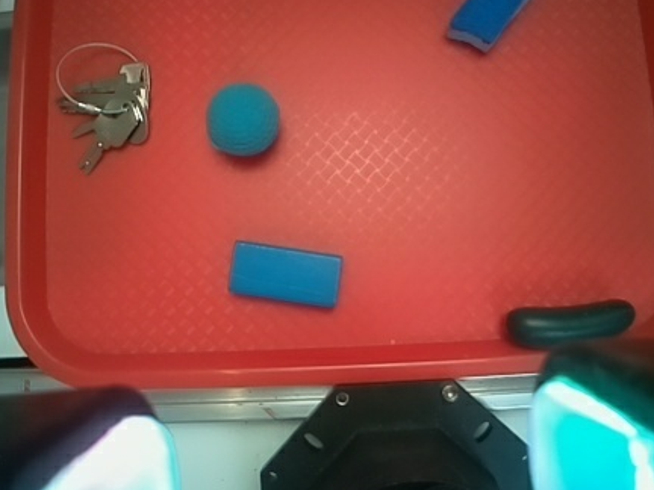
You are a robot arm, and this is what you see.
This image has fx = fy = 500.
(1) Between pixel column 15, row 127 and pixel column 385, row 415, which is further from where the shot was taken?
[A] pixel column 385, row 415 [B] pixel column 15, row 127
Solution: B
(2) Report the point-to-point distance between the red tray at column 353, row 357 and pixel column 385, row 415.
[A] 6.0 in [B] 1.6 in [C] 3.1 in
Solution: B
(3) pixel column 394, row 433 vs pixel column 430, row 62, which is further away
[A] pixel column 394, row 433 [B] pixel column 430, row 62
Solution: B
(4) what depth is the red tray at column 353, row 357 at
[A] 10.9 in [B] 19.1 in
Solution: A
(5) What distance separates pixel column 309, row 316 from the camera?
[A] 6.7 in [B] 11.3 in
Solution: B
(6) Using depth, how far is pixel column 394, row 433 from pixel column 309, row 316?
[A] 1.5 in [B] 3.3 in
Solution: B
